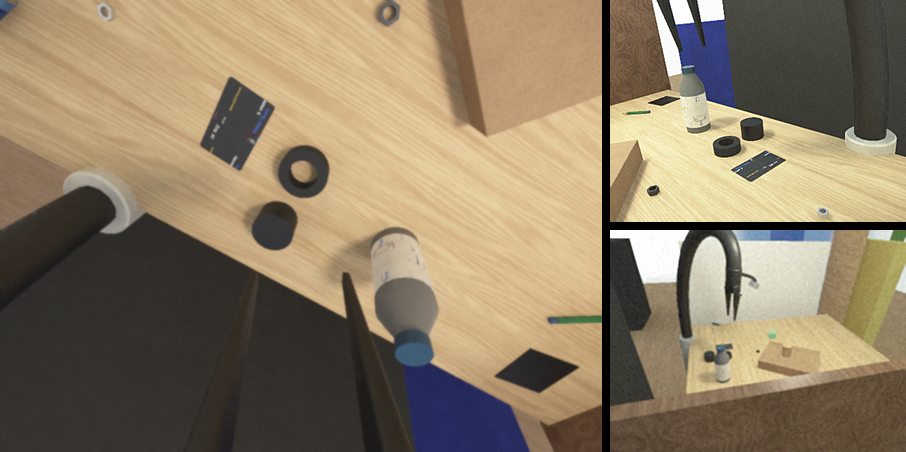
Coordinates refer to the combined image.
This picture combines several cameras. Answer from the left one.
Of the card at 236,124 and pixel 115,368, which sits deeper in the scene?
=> pixel 115,368
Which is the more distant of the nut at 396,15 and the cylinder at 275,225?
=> the cylinder
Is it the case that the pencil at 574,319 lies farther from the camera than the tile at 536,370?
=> no
